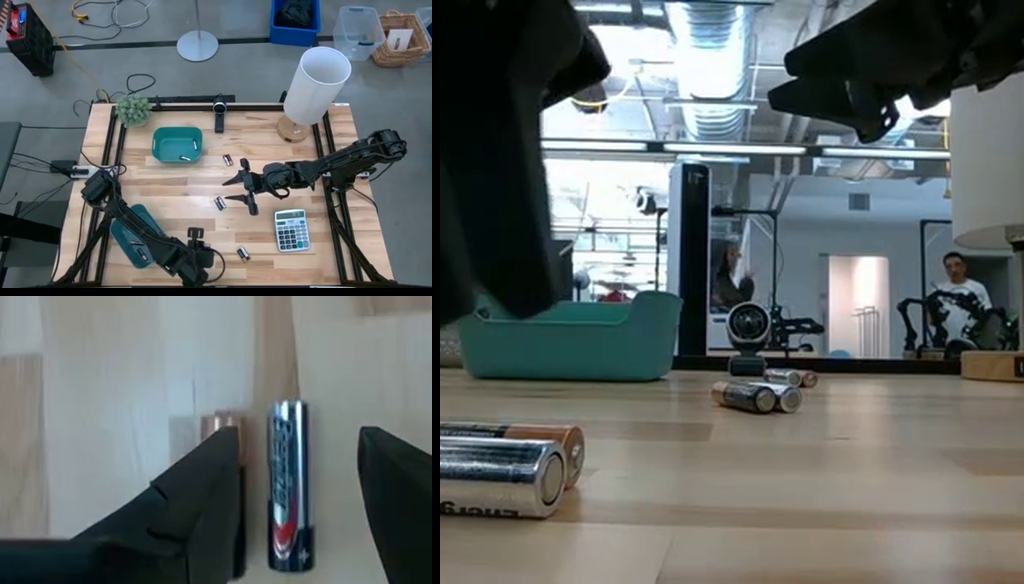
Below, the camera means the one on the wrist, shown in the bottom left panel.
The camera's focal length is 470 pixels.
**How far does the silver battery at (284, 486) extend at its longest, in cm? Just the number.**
4.8

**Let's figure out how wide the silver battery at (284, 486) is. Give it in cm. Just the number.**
1.1

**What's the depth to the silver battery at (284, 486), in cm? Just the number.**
13.2

